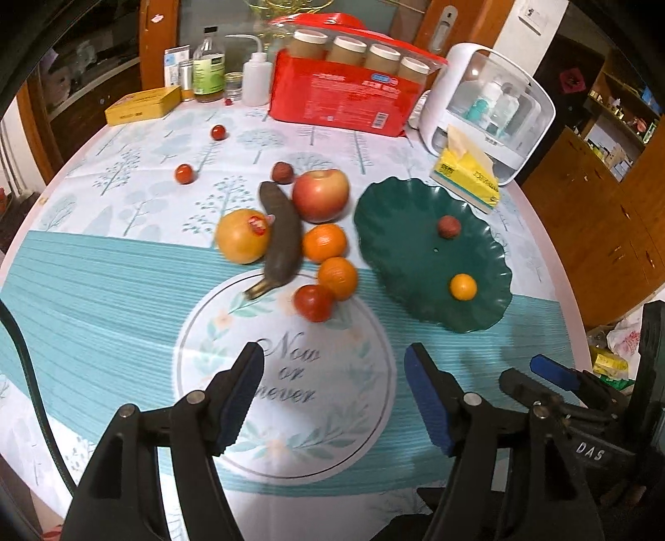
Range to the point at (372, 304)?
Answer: 10.4 in.
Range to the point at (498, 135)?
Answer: 15.4 in.
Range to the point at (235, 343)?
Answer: 8.4 in.
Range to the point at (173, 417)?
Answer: 2.4 in.
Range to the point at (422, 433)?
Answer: 8.0 in.
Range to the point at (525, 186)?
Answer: 64.3 in.
